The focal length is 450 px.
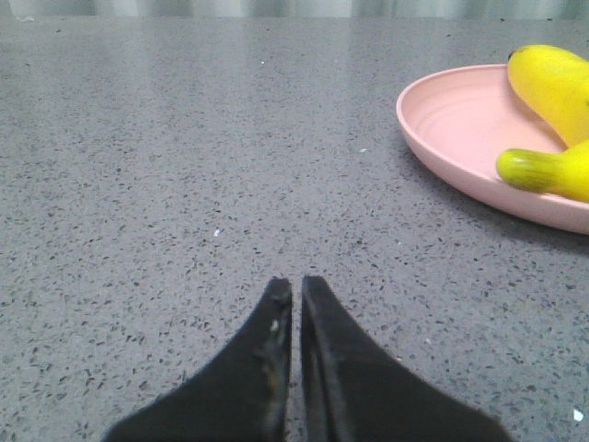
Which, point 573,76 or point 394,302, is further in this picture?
point 573,76

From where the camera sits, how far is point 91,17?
0.60 meters

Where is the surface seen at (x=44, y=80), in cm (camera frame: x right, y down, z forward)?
(-21.5, -10.5, 39.3)

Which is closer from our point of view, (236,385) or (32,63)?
(236,385)

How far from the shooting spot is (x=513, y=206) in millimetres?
206

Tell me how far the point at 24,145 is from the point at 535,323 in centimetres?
30.0

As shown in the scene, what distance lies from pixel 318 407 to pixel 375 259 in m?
0.13

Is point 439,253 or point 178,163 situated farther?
point 178,163

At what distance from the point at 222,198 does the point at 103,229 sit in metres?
0.06

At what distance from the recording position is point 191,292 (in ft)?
0.60

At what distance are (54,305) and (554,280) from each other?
0.664 feet

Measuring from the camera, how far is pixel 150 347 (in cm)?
16.1

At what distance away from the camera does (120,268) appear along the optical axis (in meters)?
0.20

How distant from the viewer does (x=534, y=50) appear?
11.97 inches

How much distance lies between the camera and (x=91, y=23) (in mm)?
574

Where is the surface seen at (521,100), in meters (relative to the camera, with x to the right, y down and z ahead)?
(0.162, -0.073, 0.328)

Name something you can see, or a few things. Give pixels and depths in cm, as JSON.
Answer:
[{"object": "pink plate", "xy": [452, 138], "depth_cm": 29.5}, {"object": "banana", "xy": [557, 87], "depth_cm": 27.4}]

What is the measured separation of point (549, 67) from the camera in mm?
286
